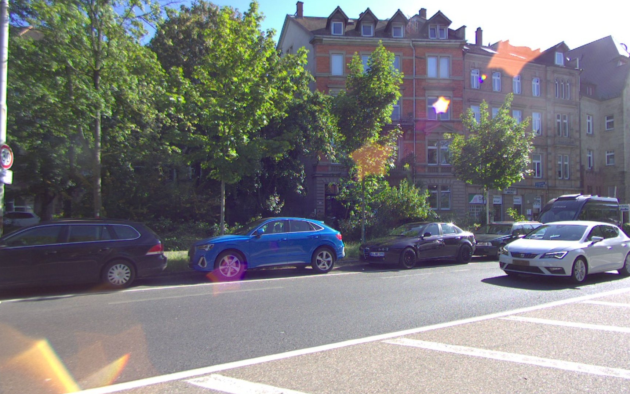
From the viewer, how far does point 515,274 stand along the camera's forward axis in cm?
882

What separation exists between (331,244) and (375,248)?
1591 mm

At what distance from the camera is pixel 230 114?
35.4 ft

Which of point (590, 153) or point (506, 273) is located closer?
point (506, 273)

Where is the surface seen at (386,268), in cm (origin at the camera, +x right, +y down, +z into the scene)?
(196, 189, 985)

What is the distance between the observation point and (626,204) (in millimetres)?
36715

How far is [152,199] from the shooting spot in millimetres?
16577

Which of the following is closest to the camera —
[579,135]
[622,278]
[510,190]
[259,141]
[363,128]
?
[622,278]

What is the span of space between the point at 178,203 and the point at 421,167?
21.8 m

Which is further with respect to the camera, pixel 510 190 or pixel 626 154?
pixel 626 154

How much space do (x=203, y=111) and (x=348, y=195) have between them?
1169cm

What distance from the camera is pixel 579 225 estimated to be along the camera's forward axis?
1132cm

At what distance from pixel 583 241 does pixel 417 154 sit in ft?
77.8

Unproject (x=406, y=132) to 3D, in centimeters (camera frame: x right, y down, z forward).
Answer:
(796, -541, 3150)

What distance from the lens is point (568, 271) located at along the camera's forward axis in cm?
926

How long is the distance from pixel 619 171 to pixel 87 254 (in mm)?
45833

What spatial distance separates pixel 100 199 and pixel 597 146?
4537 centimetres

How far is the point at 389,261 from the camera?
37.2 ft

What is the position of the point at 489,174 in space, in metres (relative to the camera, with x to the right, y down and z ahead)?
(8.61, -1.07, 17.84)

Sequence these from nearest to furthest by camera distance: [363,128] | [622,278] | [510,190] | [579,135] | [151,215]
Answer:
1. [622,278]
2. [363,128]
3. [151,215]
4. [510,190]
5. [579,135]

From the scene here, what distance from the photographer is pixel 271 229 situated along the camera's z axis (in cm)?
969

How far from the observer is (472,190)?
32.4 m
